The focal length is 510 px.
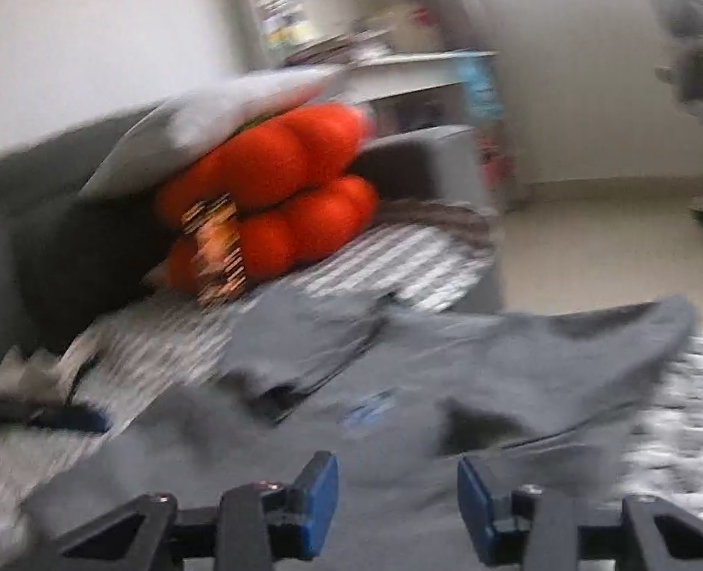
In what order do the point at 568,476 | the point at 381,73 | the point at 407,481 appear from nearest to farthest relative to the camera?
1. the point at 568,476
2. the point at 407,481
3. the point at 381,73

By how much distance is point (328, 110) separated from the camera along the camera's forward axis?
0.811 meters

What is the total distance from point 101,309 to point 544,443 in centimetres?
87.4

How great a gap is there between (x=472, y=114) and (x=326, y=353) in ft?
5.720

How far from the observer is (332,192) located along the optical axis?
81.2 cm

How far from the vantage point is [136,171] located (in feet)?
2.611

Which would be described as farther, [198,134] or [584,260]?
[584,260]

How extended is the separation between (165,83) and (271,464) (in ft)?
4.451

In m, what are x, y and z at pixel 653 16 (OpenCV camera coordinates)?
(1.239, -1.199, 1.669)

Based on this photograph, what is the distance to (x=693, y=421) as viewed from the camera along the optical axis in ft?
0.738

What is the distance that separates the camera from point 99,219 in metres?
0.913

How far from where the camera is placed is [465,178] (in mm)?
917

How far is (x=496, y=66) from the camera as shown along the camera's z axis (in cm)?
218.2

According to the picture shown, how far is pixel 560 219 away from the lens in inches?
76.98

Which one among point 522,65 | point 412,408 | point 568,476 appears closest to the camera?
point 568,476

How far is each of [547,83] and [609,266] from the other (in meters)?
1.094

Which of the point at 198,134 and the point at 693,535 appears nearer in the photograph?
the point at 693,535

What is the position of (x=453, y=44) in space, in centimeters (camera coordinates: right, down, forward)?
(43.5, -110.7, 210.4)

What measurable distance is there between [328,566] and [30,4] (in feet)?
4.705

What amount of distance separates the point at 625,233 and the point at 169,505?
188.7cm

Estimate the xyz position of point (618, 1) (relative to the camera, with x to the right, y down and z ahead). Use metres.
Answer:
(1.108, -1.282, 1.738)

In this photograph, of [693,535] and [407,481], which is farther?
[407,481]

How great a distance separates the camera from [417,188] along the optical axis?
88.5 cm
